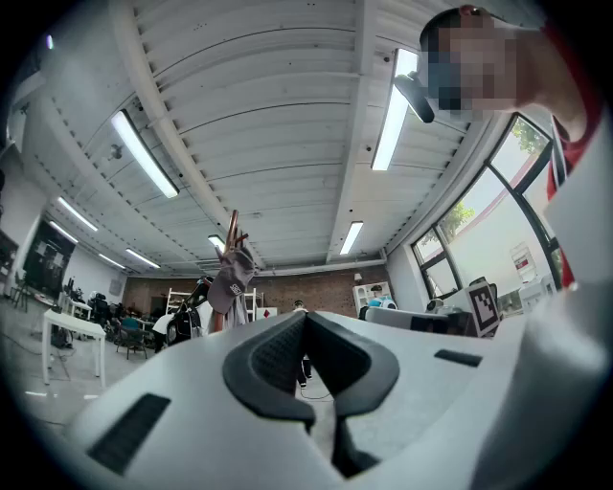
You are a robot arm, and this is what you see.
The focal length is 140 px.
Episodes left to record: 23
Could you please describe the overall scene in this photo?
This is a wide fisheye view of a large indoor workspace with a white ribbed ceiling, long bright lights and a brick wall at the back. Black gripper fingers are in the foreground, with a cap hanging on a stand beyond them. A person with a blurred face leans in at the upper right, near large windows.
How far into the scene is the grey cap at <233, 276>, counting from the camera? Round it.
Approx. 0.5 meters
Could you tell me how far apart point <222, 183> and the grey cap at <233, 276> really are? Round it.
Approx. 1.8 meters
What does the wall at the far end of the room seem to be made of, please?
It seems to be made of brick.
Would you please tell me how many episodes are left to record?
23 episodes
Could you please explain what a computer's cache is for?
A cache keeps frequently used data close at hand so that it can be fetched more quickly.
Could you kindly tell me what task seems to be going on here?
Possibly handling a cap on a stand
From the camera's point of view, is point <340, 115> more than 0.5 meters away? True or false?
True
